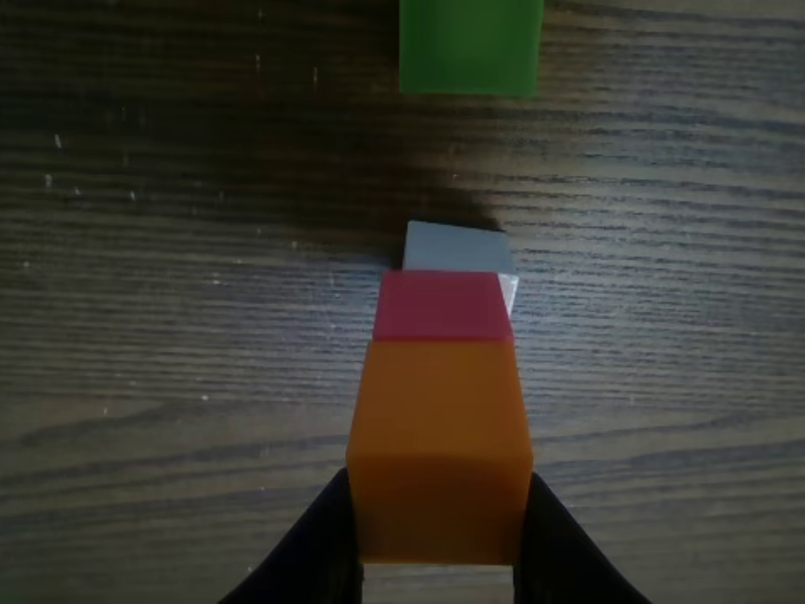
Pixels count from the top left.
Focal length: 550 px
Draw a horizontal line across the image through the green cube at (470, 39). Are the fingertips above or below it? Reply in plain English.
The fingertips appear below the green cube at (470, 39) in the image.

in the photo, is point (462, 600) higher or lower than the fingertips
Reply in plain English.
Point (462, 600) is lower in the photo.

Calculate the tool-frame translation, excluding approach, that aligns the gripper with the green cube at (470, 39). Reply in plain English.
The sideways and vertical offset from the gripper's axis to the green cube at (470, 39) is 0.4 cm to the right and 7.4 cm up.

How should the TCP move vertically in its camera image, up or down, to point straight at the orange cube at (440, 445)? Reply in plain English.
Go up to aim at the orange cube at (440, 445).

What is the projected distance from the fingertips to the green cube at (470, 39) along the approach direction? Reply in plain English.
Around 3.7 cm to go.

